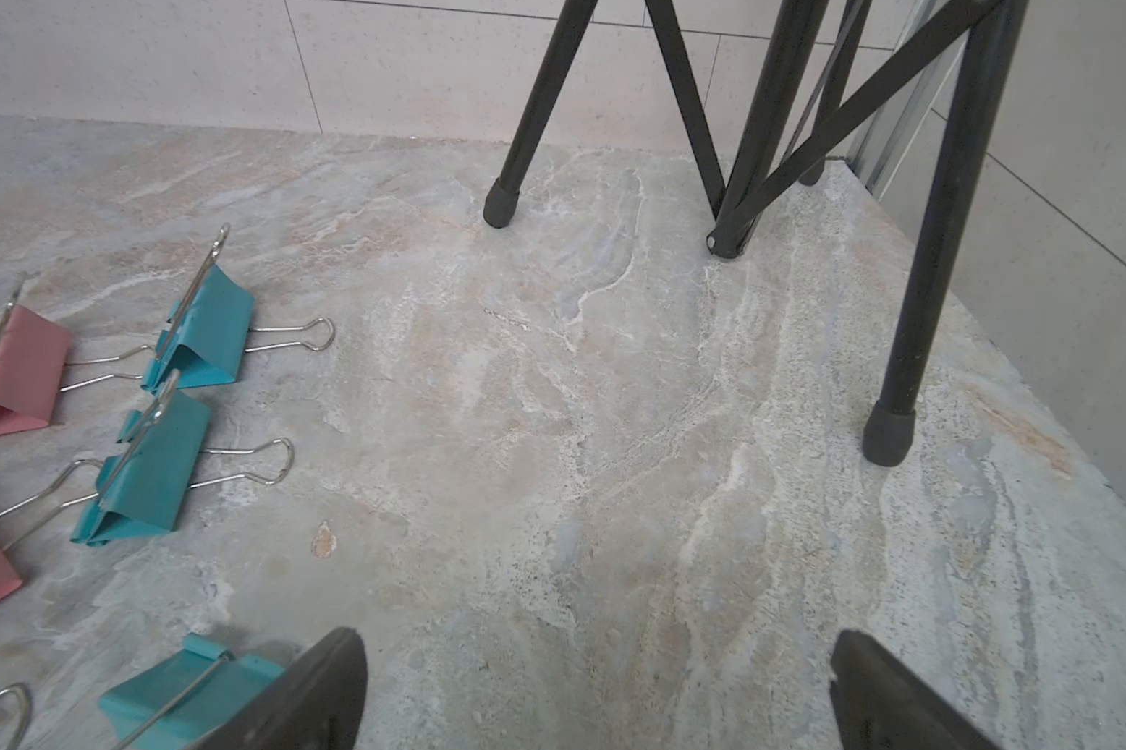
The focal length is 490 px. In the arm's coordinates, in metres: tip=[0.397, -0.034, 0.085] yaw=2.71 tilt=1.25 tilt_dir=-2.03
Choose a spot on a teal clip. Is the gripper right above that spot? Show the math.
Teal clip: pixel (200, 685)
Where the gripper would land: (581, 737)
Gap right in the picture ≈ -0.105 m
Gap up in the picture ≈ 0.006 m
Picture right, in the arm's axes = (cos(yaw), sin(yaw)) = (cos(2.71), sin(2.71)) = (-0.908, 0.418)
Picture up, in the arm's axes = (-sin(yaw), cos(yaw)) = (-0.418, -0.908)
Move = gap right × picture right + gap up × picture up = -0.105 × (-0.908, 0.418) + 0.006 × (-0.418, -0.908) = (0.093, -0.049) m
New position = tip + move = (0.397, -0.034) + (0.093, -0.049) = (0.490, -0.083) m
Length of the move = √(0.093² + (-0.049)²) = 0.105 m
Lined up (within 0.02 m)? 0.105 ≥ 0.02, so no
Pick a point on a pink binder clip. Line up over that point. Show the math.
Pink binder clip: pixel (22, 372)
Where the gripper would land: (581, 737)
Gap right in the picture ≈ -0.223 m
Gap up in the picture ≈ 0.102 m
Picture right, in the arm's axes = (cos(yaw), sin(yaw)) = (cos(2.71), sin(2.71)) = (-0.908, 0.418)
Picture up, in the arm's axes = (-sin(yaw), cos(yaw)) = (-0.418, -0.908)
Move = gap right × picture right + gap up × picture up = -0.223 × (-0.908, 0.418) + 0.102 × (-0.418, -0.908) = (0.160, -0.186) m
New position = tip + move = (0.397, -0.034) + (0.160, -0.186) = (0.557, -0.220) m
Length of the move = √(0.160² + (-0.186)²) = 0.245 m
Lined up to begin with (within 0.02 m)? 0.245 ≥ 0.02, so no
